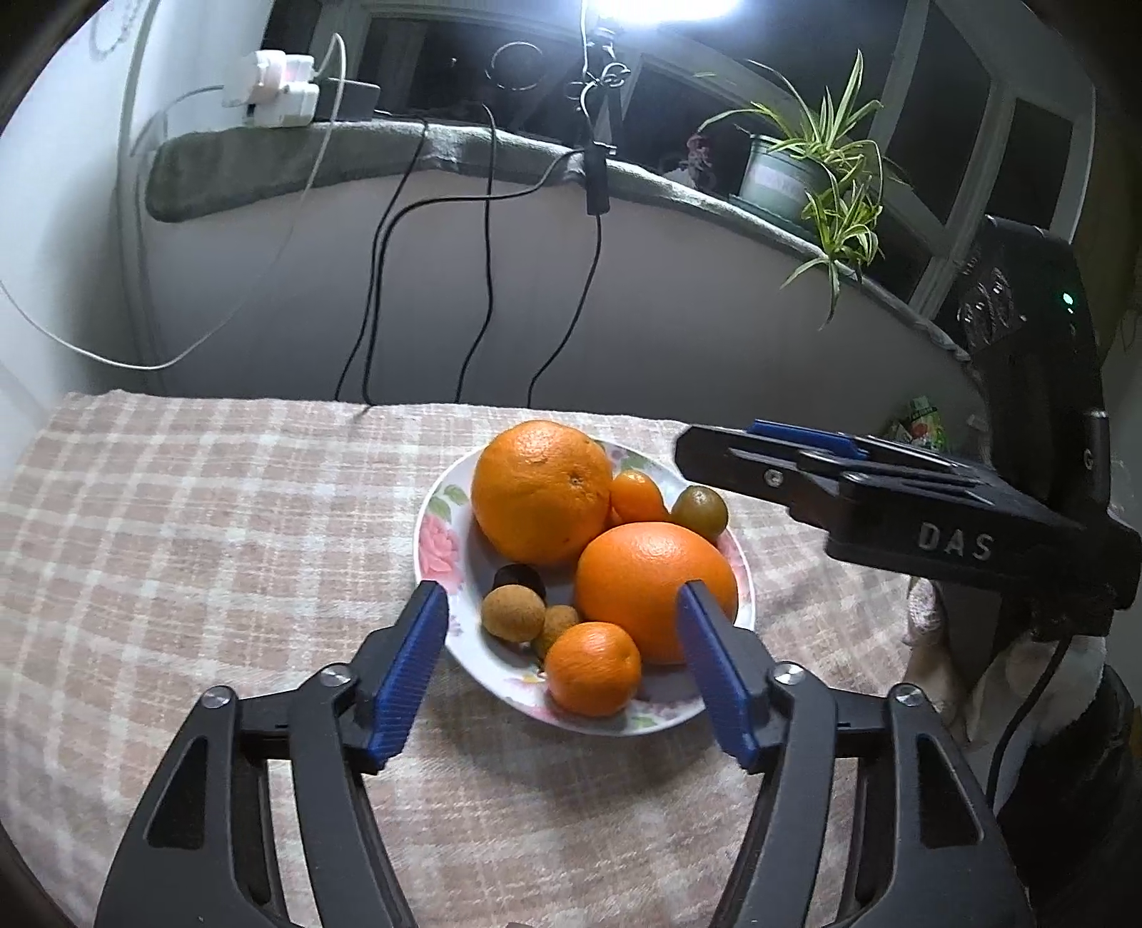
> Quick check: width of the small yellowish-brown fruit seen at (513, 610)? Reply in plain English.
The real width of the small yellowish-brown fruit seen at (513, 610) is roughly 1.0 in.
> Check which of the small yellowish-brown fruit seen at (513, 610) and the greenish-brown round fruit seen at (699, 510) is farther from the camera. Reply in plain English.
Between the small yellowish-brown fruit seen at (513, 610) and the greenish-brown round fruit seen at (699, 510), the one lying at greater depth is the greenish-brown round fruit.
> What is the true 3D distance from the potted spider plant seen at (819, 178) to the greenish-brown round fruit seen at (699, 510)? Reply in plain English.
The segment joining the potted spider plant seen at (819, 178) and the greenish-brown round fruit seen at (699, 510) has a length of 18.3 in.
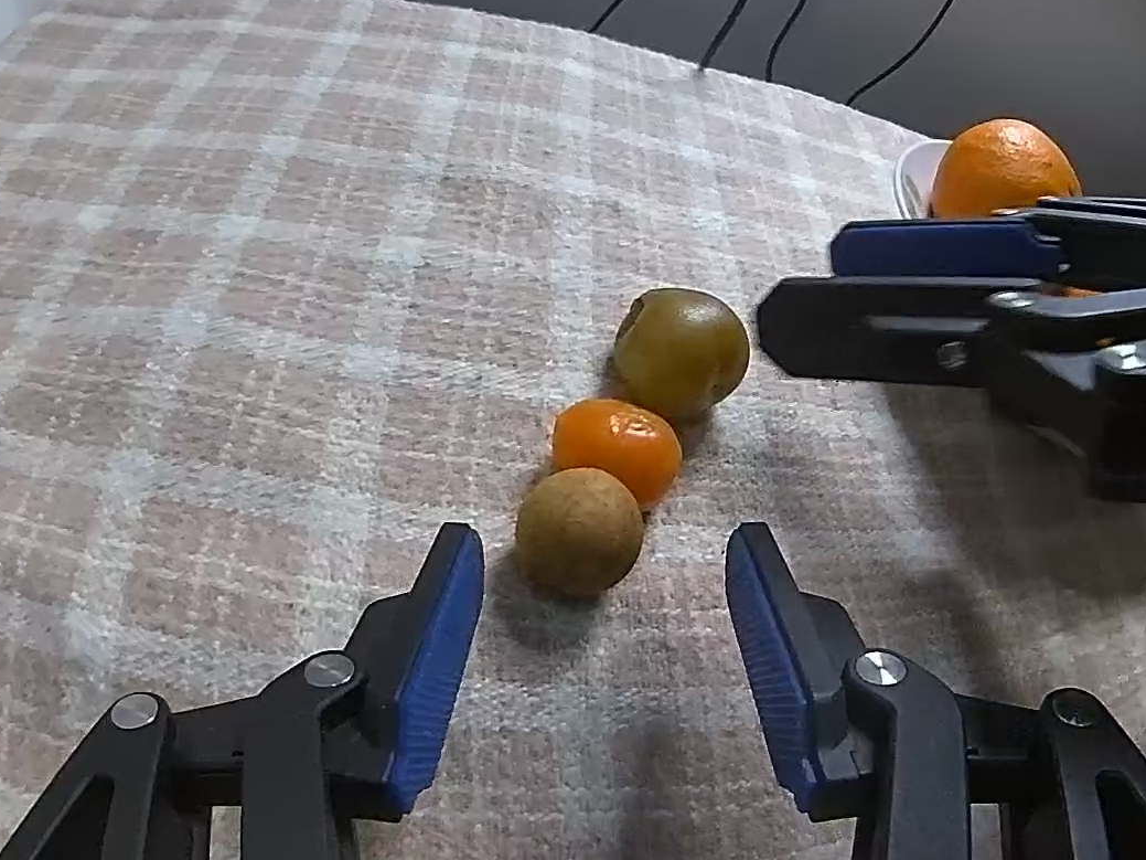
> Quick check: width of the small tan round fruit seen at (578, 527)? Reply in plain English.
The real width of the small tan round fruit seen at (578, 527) is roughly 1.0 in.
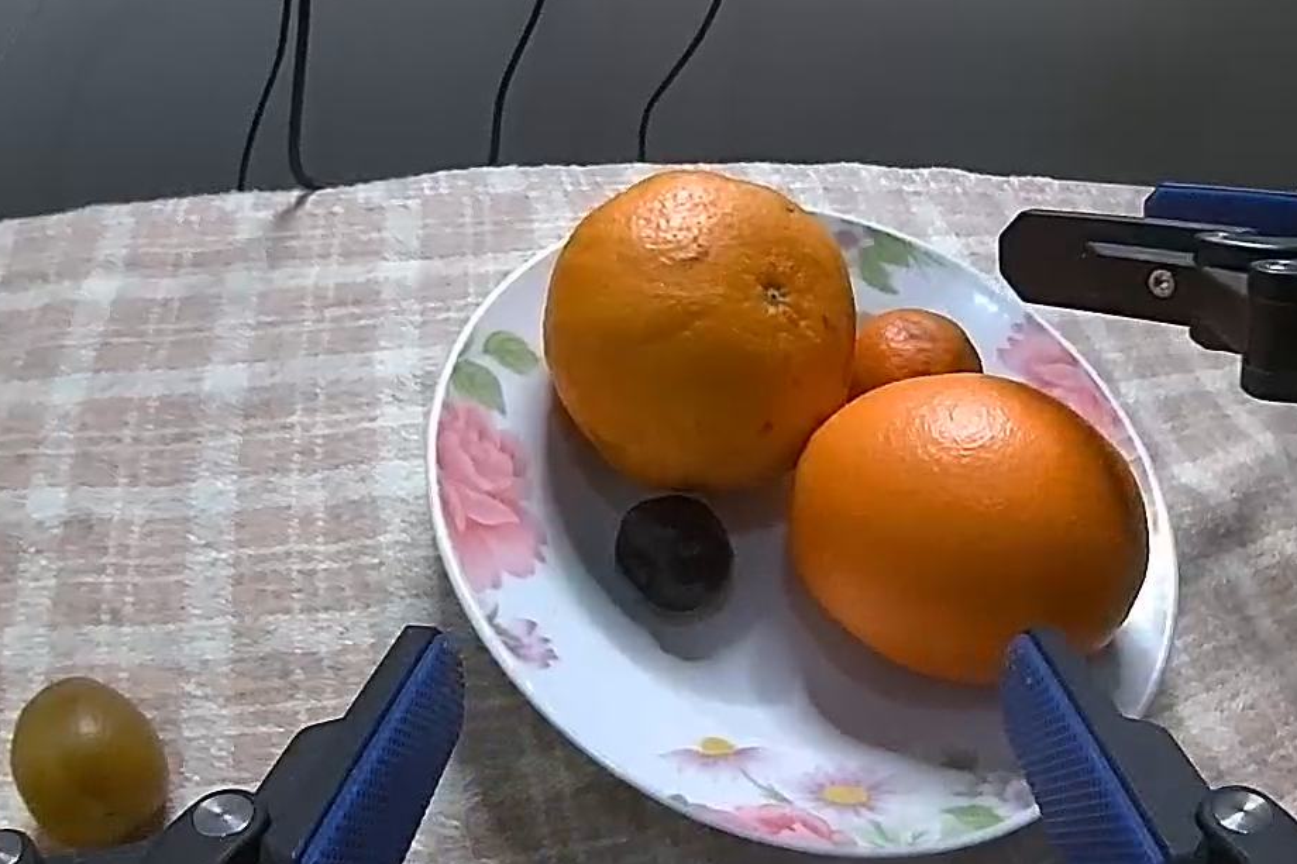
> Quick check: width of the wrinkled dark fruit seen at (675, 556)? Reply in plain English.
The real width of the wrinkled dark fruit seen at (675, 556) is roughly 1.0 in.
